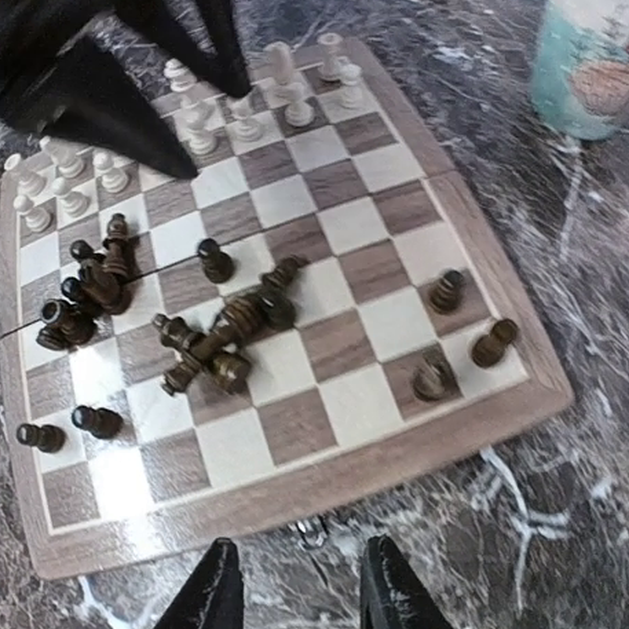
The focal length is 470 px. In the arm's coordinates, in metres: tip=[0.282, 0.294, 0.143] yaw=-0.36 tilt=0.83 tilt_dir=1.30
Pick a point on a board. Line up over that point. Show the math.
Board: pixel (357, 190)
Spot straight below the gripper: (328, 526)
Offset right in the picture ≈ 0.021 m
Offset up in the picture ≈ 0.172 m
Picture right, in the arm's axes = (cos(yaw), sin(yaw)) = (cos(-0.36), sin(-0.36)) = (0.936, -0.352)
Picture up, in the arm's axes = (-sin(yaw), cos(yaw)) = (0.352, 0.936)
Move = offset right × picture right + offset up × picture up = 0.021 × (0.936, -0.352) + 0.172 × (0.352, 0.936) = (0.080, 0.154) m
Goal = tip + move = (0.282, 0.294) + (0.080, 0.154) = (0.362, 0.448) m
Length of the move = √(0.080² + 0.154²) = 0.174 m
Lined up already (within 0.02 m)? 0.174 ≥ 0.02, so no
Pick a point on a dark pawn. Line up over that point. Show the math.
Dark pawn: pixel (102, 421)
Spot straight below the gripper: (328, 526)
Offset right in the picture ≈ -0.106 m
Offset up in the picture ≈ 0.046 m
Picture right, in the arm's axes = (cos(yaw), sin(yaw)) = (cos(-0.36), sin(-0.36)) = (0.936, -0.352)
Picture up, in the arm's axes = (-sin(yaw), cos(yaw)) = (0.352, 0.936)
Move = offset right × picture right + offset up × picture up = -0.106 × (0.936, -0.352) + 0.046 × (0.352, 0.936) = (-0.083, 0.080) m
Goal = tip + move = (0.282, 0.294) + (-0.083, 0.080) = (0.199, 0.374) m
Length of the move = √((-0.083)² + 0.080²) = 0.115 m
Lined up already (within 0.02 m)? 0.115 ≥ 0.02, so no
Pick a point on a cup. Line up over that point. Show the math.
Cup: pixel (604, 36)
Spot straight below the gripper: (328, 526)
Offset right in the picture ≈ 0.169 m
Offset up in the picture ≈ 0.233 m
Picture right, in the arm's axes = (cos(yaw), sin(yaw)) = (cos(-0.36), sin(-0.36)) = (0.936, -0.352)
Picture up, in the arm's axes = (-sin(yaw), cos(yaw)) = (0.352, 0.936)
Move = offset right × picture right + offset up × picture up = 0.169 × (0.936, -0.352) + 0.233 × (0.352, 0.936) = (0.240, 0.159) m
Goal = tip + move = (0.282, 0.294) + (0.240, 0.159) = (0.522, 0.453) m
Length of the move = √(0.240² + 0.159²) = 0.288 m
Lined up already (within 0.02 m)? 0.288 ≥ 0.02, so no
